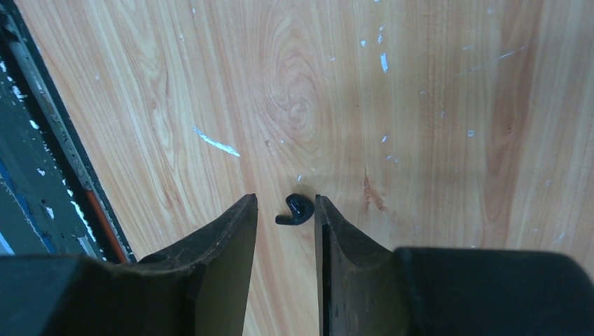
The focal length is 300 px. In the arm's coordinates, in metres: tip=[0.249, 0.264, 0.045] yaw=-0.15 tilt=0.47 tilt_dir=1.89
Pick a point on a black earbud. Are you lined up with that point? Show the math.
Black earbud: pixel (300, 203)
Going straight down, the gripper lands at: (297, 171)
Gap right in the picture ≈ 0.002 m
Gap up in the picture ≈ -0.019 m
Picture right, in the arm's axes = (cos(yaw), sin(yaw)) = (cos(-0.15), sin(-0.15)) = (0.989, -0.149)
Picture up, in the arm's axes = (-sin(yaw), cos(yaw)) = (0.149, 0.989)
Move = gap right × picture right + gap up × picture up = 0.002 × (0.989, -0.149) + (-0.019) × (0.149, 0.989) = (-0.001, -0.019) m
Goal = tip + move = (0.249, 0.264) + (-0.001, -0.019) = (0.248, 0.245) m
Length of the move = √((-0.001)² + (-0.019)²) = 0.019 m
Lined up (within 0.02 m)? 0.019 < 0.02, so yes
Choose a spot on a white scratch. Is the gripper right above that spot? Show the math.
White scratch: pixel (223, 147)
Going straight down, the gripper lands at: (297, 171)
Gap right in the picture ≈ -0.047 m
Gap up in the picture ≈ 0.011 m
Picture right, in the arm's axes = (cos(yaw), sin(yaw)) = (cos(-0.15), sin(-0.15)) = (0.989, -0.149)
Picture up, in the arm's axes = (-sin(yaw), cos(yaw)) = (0.149, 0.989)
Move = gap right × picture right + gap up × picture up = -0.047 × (0.989, -0.149) + 0.011 × (0.149, 0.989) = (-0.045, 0.018) m
Goal = tip + move = (0.249, 0.264) + (-0.045, 0.018) = (0.204, 0.282) m
Length of the move = √((-0.045)² + 0.018²) = 0.048 m
Lined up (within 0.02 m)? 0.048 ≥ 0.02, so no
